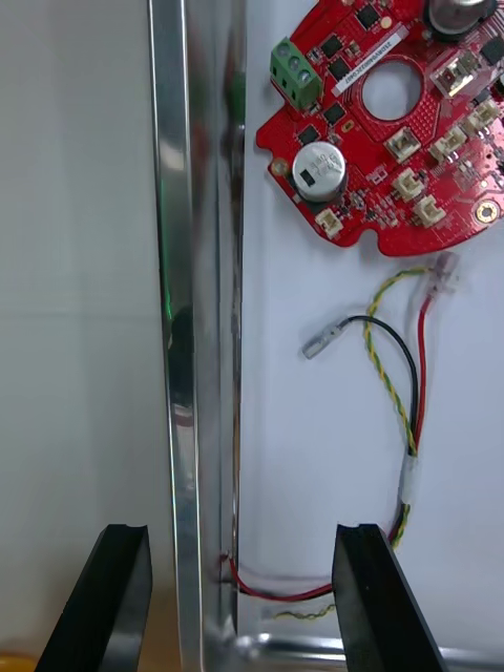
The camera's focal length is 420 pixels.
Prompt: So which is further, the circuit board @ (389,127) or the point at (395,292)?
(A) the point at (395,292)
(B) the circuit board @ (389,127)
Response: A

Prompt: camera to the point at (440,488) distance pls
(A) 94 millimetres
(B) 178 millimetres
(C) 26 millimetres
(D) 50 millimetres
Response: B

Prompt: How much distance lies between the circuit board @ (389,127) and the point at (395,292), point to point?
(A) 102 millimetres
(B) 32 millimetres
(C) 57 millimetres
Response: C

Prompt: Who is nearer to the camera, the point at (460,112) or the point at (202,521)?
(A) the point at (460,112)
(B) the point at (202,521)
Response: A

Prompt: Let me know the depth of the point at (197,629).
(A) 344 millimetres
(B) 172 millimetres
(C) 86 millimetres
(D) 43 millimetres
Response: B

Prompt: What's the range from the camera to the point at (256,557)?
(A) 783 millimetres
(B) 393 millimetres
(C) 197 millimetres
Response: C

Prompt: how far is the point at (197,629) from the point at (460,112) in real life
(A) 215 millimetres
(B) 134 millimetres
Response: A

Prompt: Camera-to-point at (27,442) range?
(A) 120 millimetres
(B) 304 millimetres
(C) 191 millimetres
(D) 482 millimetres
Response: C

